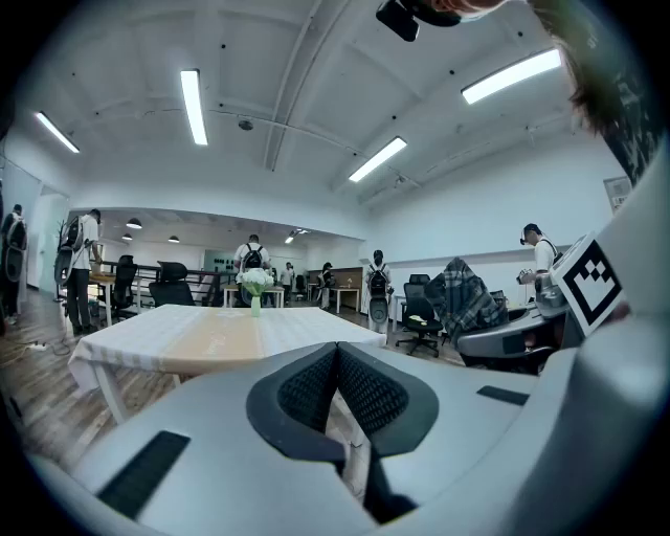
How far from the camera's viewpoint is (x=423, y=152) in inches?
98.02

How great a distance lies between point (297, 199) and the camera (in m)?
3.753

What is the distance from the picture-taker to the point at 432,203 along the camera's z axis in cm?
311.0

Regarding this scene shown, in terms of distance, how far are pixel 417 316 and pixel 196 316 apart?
2.855m

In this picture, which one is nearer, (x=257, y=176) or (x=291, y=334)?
(x=291, y=334)

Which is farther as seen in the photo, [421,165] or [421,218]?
[421,218]

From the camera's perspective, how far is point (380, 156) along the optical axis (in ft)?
7.300

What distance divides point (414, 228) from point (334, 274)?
3.649 metres

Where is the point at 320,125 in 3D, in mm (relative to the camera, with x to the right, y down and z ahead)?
(-253, -2530, 2252)

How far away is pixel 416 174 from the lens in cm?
313.0

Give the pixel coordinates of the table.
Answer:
(187, 334)

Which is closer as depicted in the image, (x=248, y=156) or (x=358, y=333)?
(x=358, y=333)

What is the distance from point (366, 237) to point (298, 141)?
10.198 ft

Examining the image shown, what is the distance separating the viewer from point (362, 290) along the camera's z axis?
194.75 inches

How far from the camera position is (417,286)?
257.3 cm

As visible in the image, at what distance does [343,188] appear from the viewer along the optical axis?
4247mm

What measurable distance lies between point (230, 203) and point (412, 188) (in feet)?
14.236

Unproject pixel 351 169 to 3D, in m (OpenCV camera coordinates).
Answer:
(0.388, -2.368, 3.451)
